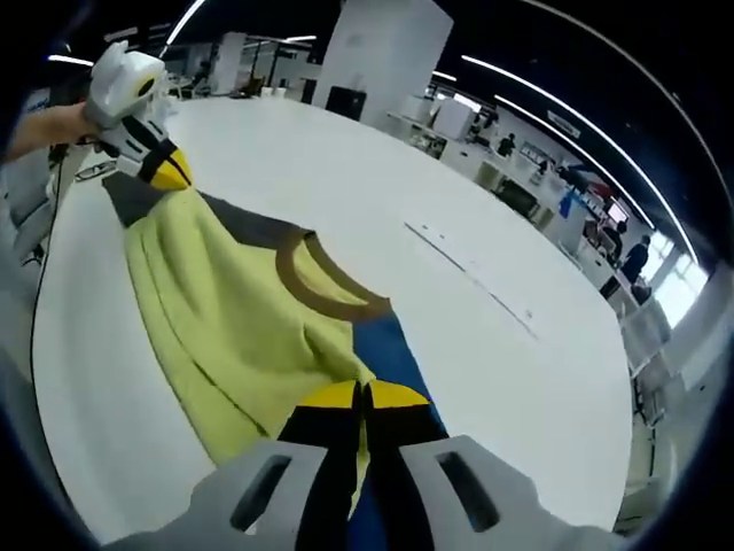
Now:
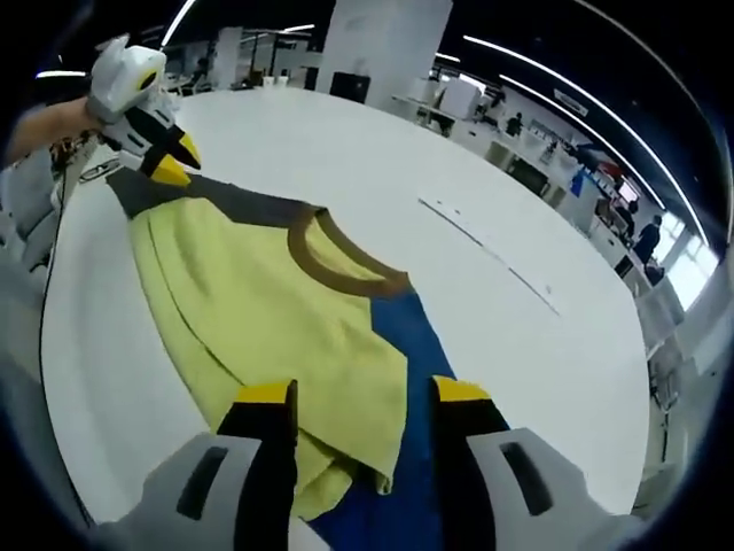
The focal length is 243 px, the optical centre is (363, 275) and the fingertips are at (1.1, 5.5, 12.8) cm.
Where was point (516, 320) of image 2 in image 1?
[494, 345]
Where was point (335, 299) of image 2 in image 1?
[319, 321]
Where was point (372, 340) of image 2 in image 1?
[352, 362]
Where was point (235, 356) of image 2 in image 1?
[222, 371]
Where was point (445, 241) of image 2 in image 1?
[428, 267]
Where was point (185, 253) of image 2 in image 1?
[177, 266]
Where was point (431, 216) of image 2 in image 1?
[416, 241]
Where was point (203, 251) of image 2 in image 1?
[194, 266]
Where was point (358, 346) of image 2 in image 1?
[338, 367]
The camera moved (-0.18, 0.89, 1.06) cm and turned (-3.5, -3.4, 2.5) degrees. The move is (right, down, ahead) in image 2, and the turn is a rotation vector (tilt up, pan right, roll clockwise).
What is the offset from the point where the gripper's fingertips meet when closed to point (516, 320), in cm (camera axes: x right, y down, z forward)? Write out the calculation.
Match in image 1: (494, 345)
Lens distortion: too large to triangulate
Depth ≈ 23.8 cm
Right of the camera ≈ 17.8 cm
Down from the camera ≈ 5.3 cm
From the fingertips = (right, down, depth) − fingertips = (17.8, 5.3, 23.8) − (1.1, 5.5, 12.8) = (16.7, -0.2, 11.0) cm
Would closing now pinch that exact spot? no
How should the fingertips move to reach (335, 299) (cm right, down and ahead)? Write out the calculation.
Match in image 1: (319, 321)
Lens distortion: small
With the camera's turn undone = (319, 321) rotated by (3.5, 3.4, -2.5) degrees = (336, 307)
Shift in y = 307 − 299 = 8 px, too small to triangulate
Depth ≈ 20.2 cm
Right of the camera = (x − centre x) × depth / focal length = (335 − 363) × 20.2 / 243 = -2.3 cm
Down from the camera = (y − centre y) × depth / focal length = (299 − 275) × 20.2 / 243 = 2.0 cm
From the fingertips = (right, down, depth) − fingertips = (-2.3, 2.0, 20.2) − (1.1, 5.5, 12.8) = (-3.4, -3.5, 7.4) cm
Would closing now pinch that exact spot? no
